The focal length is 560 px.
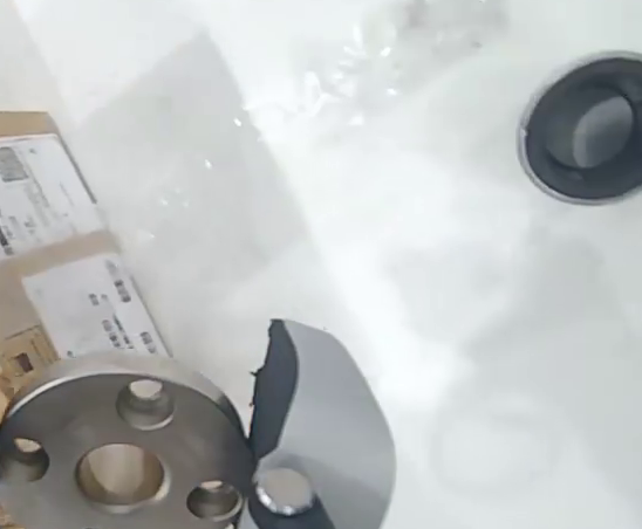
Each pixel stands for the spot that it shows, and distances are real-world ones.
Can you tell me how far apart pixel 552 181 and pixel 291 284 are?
160mm

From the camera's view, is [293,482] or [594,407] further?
[594,407]

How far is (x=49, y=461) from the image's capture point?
0.10m

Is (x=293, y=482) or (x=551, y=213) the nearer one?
(x=293, y=482)

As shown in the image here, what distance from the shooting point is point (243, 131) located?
35.5 cm

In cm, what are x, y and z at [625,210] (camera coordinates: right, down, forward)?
(13.3, -2.2, 30.6)

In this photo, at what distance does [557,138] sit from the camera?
9.80 inches

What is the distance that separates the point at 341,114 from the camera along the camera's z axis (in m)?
0.34

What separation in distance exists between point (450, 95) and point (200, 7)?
0.491ft

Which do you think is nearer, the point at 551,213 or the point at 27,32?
the point at 551,213

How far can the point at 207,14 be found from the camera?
13.69 inches

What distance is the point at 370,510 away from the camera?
84 mm

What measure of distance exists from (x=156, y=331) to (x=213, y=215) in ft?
0.28

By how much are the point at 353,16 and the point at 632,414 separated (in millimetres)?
243

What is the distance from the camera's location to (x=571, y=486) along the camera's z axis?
1.093ft

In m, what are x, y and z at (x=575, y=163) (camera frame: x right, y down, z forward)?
(0.091, -0.036, 0.252)

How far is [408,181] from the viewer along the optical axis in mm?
332
